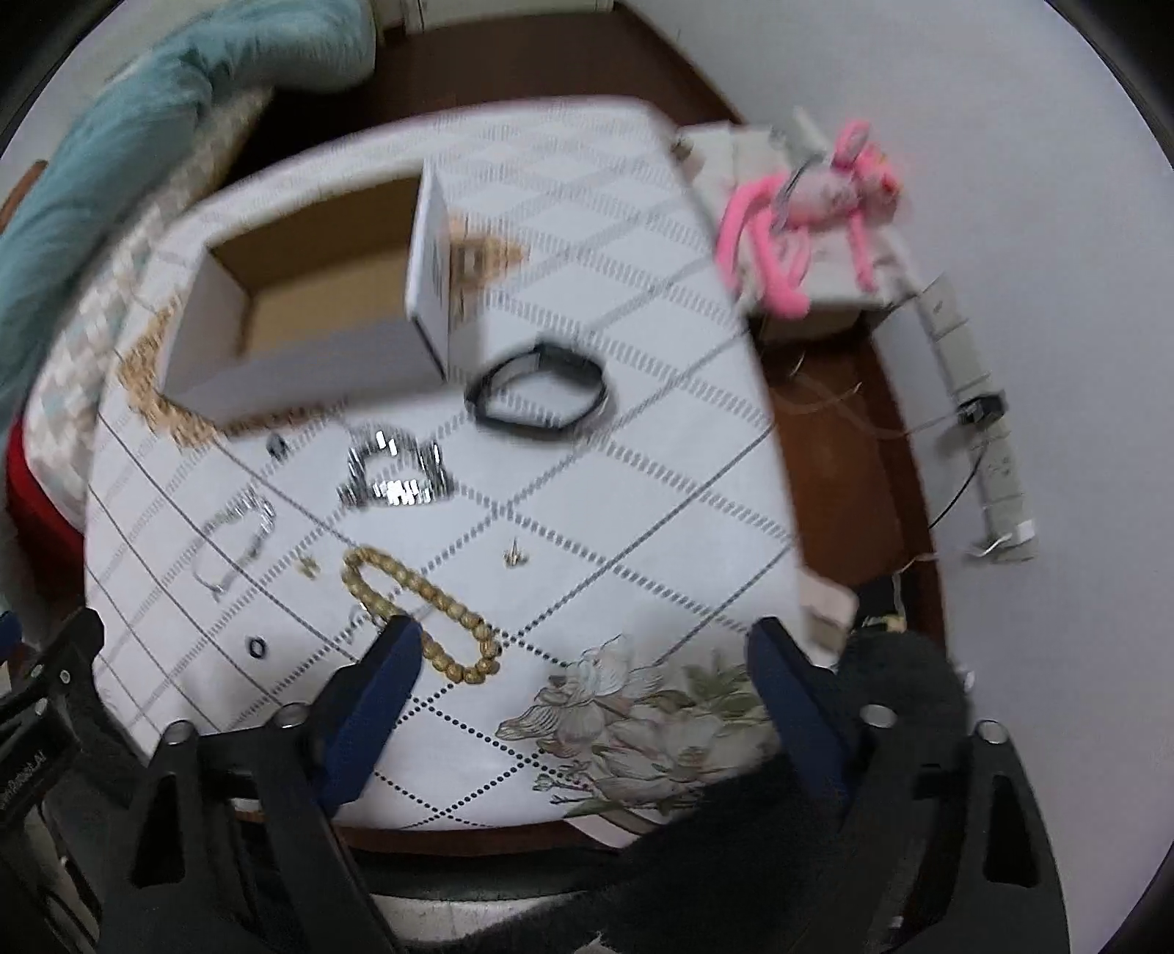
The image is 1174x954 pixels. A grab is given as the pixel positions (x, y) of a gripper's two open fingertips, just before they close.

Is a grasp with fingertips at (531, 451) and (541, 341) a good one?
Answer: Yes

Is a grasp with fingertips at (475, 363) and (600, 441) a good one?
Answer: No

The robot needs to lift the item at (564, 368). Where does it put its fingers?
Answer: [[531, 462], [548, 332]]

